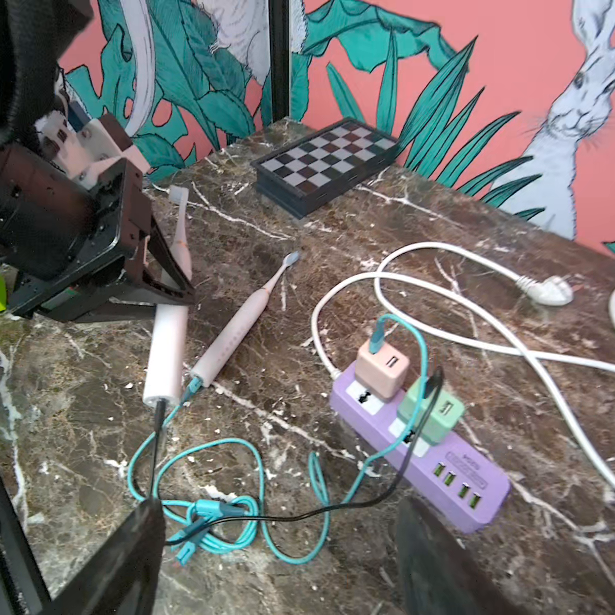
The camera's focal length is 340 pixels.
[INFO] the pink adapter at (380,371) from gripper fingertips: 21.6 cm.
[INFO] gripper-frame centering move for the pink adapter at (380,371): Right by 8.5 cm and down by 8.1 cm.
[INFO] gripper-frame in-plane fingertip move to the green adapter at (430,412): Right by 11.8 cm and down by 9.4 cm.
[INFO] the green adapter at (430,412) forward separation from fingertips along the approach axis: 14.8 cm.
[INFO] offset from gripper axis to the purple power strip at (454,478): Right by 14.3 cm and down by 14.8 cm.
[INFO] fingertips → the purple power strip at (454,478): 24.6 cm.
